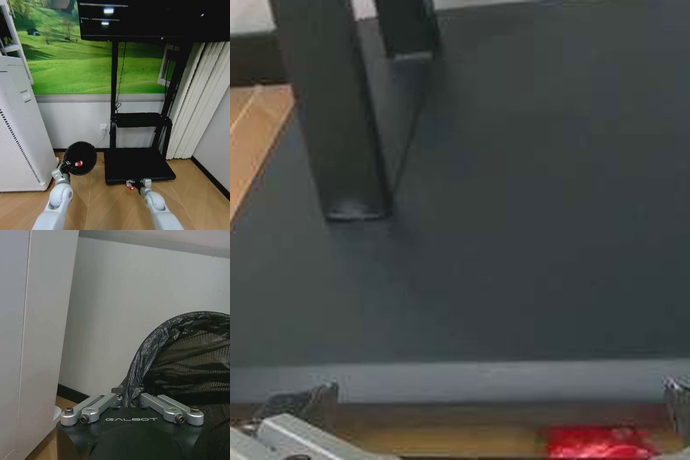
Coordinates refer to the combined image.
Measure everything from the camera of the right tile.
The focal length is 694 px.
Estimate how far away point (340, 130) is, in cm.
39.2
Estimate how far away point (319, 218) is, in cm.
42.9
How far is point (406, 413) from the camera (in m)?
0.33
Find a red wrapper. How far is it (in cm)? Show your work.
Location: (600, 439)
Endpoints: (545, 444), (650, 444)
Size in the image = 650 - 545 = 105 px
Physical size: about 5.3 cm
Depth = focal length * physical size / size in the image = 694 * 5.3 / 105 = 35.0 cm
